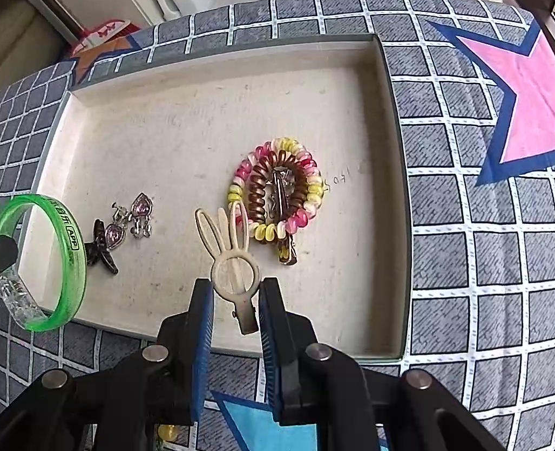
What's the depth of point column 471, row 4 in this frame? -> 0.228m.
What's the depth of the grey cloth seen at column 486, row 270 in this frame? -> 0.176m.
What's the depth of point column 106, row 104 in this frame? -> 0.282m.
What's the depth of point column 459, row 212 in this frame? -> 0.189m.
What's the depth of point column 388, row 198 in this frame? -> 0.201m.
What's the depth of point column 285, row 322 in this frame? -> 0.091m.
